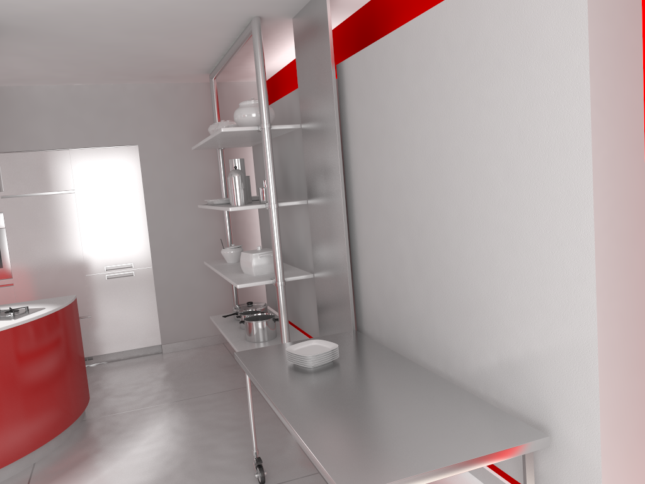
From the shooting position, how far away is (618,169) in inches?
63.2

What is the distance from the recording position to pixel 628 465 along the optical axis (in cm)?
171

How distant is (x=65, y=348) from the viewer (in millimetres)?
3691

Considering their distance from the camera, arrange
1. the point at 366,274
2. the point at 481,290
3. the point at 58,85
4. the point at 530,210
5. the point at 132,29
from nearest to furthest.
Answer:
the point at 530,210
the point at 481,290
the point at 366,274
the point at 132,29
the point at 58,85

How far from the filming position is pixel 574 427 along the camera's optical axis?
175 cm

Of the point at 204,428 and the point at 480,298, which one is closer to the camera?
the point at 480,298

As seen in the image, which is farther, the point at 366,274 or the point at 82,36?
the point at 82,36

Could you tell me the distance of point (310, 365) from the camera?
2638mm

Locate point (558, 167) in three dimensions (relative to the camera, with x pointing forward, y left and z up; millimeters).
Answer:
(1691, -714, 226)

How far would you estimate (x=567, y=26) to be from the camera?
160 cm

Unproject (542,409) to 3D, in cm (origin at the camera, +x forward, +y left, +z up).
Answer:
(188, -74, -57)

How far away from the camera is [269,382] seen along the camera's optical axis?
2500mm

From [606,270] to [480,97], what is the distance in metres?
0.76

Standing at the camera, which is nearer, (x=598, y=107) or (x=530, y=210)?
(x=598, y=107)

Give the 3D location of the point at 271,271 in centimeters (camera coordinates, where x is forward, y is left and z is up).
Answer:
(403, 37, -22)

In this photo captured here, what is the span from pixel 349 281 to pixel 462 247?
3.54 ft

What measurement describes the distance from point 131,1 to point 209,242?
2875 mm

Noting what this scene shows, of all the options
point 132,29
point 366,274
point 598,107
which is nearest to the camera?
point 598,107

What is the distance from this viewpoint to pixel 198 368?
495cm

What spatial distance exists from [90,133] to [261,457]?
344 cm

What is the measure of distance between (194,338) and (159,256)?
35.5 inches

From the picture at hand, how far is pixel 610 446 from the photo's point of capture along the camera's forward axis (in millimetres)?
1674

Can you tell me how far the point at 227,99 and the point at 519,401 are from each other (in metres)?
4.39
